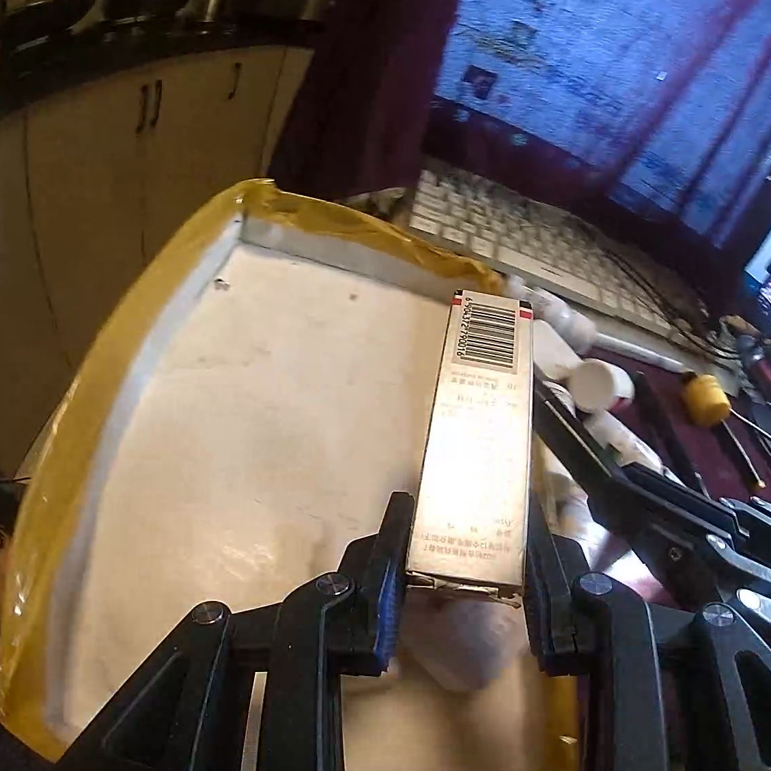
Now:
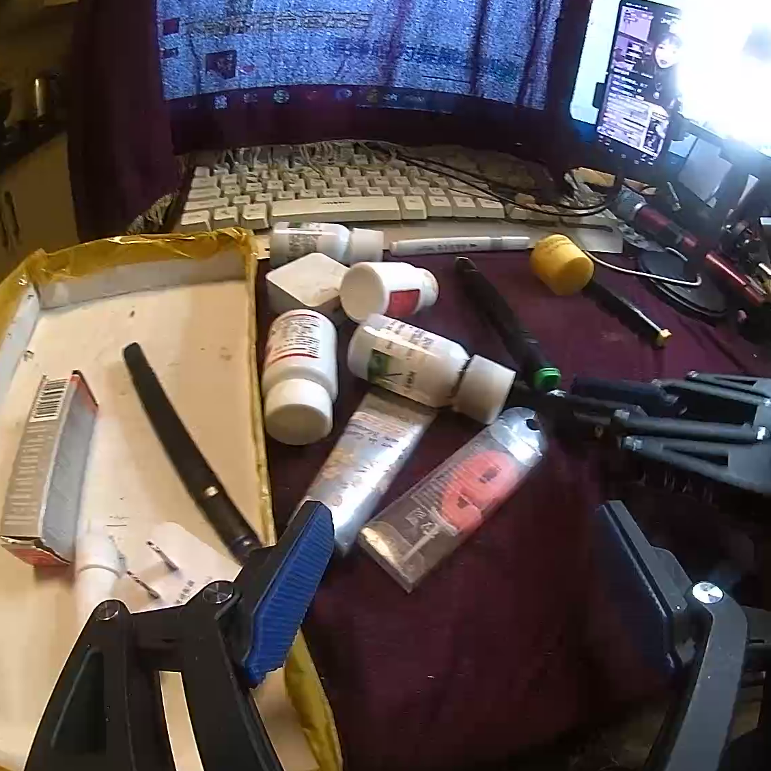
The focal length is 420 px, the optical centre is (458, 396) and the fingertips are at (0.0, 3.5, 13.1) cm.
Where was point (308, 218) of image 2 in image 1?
[530, 278]
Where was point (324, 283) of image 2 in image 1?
[556, 357]
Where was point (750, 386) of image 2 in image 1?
out of view
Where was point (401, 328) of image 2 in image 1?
[628, 432]
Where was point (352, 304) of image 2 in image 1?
[582, 392]
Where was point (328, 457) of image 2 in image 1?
[565, 523]
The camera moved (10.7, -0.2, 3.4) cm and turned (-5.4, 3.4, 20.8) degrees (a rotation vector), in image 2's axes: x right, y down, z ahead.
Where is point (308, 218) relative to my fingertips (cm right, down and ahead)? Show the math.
In image 1: (530, 278)
Lens distortion: too large to triangulate
Depth ≈ 28.9 cm
Right of the camera ≈ -11.6 cm
Down from the camera ≈ -13.8 cm
Offset = (right, down, depth) − fingertips = (-11.6, -13.8, 28.9) − (0.0, 3.5, 13.1) = (-11.6, -17.3, 15.8) cm
Would the fingertips close on that exact spot? no
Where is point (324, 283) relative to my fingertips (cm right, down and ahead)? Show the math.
In image 1: (556, 357)
Lens distortion: small
Corrected for the turn = (556, 357) rotated by (5.4, -3.4, -20.8) degrees = (505, 290)
Shift in x = 505 − 324 = 181 px
Pixels from centre = 505 − 458 = 47 px
Depth = (focal length × move right − pixels from centre × move ahead) ÷ shift = (420 × 10.7 − 47 × 3.4) ÷ 181 = (4494 − 159.8) ÷ 181 = 4334.2 ÷ 181 = 23.9 cm
Right of the camera ≈ -8.1 cm
Down from the camera ≈ -6.9 cm
Offset = (right, down, depth) − fingertips = (-8.1, -6.9, 23.9) − (0.0, 3.5, 13.1) = (-8.1, -10.4, 10.8) cm
Would the fingertips close on that exact spot? no
